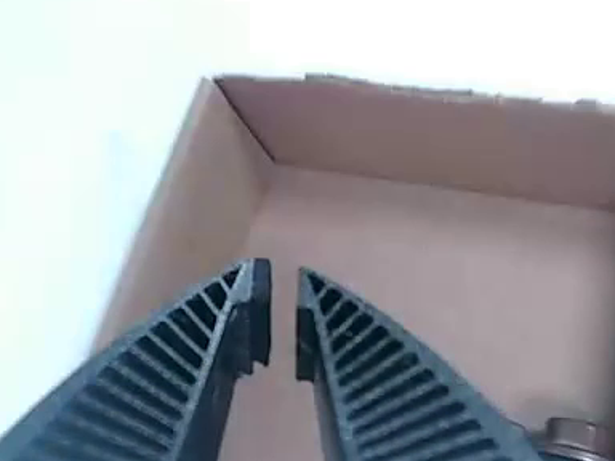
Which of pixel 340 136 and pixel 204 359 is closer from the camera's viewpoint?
pixel 204 359

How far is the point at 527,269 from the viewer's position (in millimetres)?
216

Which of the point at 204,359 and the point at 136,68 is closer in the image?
the point at 204,359

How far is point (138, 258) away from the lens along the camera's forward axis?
191mm

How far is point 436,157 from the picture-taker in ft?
0.713

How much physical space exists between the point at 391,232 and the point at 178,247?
70mm

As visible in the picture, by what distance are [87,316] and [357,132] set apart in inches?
4.54

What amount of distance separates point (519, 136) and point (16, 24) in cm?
24.4

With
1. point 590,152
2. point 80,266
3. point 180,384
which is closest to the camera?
point 180,384

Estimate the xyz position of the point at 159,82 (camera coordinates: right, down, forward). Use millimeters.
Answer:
(-60, -60, 289)

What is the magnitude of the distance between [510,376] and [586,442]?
30 mm

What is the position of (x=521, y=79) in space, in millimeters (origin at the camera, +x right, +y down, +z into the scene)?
(72, -51, 241)

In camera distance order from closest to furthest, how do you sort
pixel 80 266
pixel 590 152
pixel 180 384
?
1. pixel 180 384
2. pixel 590 152
3. pixel 80 266

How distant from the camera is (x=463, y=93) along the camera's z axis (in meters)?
0.187

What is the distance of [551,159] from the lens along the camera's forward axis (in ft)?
0.653

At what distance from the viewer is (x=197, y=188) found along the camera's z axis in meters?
0.210

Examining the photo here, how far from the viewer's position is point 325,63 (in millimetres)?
267

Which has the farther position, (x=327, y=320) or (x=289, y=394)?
(x=289, y=394)

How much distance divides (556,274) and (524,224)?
0.018 metres

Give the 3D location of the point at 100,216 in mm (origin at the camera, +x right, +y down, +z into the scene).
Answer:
(-77, -5, 270)

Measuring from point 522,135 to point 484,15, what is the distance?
0.083 meters

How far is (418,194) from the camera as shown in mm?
236

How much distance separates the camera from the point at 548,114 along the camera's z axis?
0.591 feet
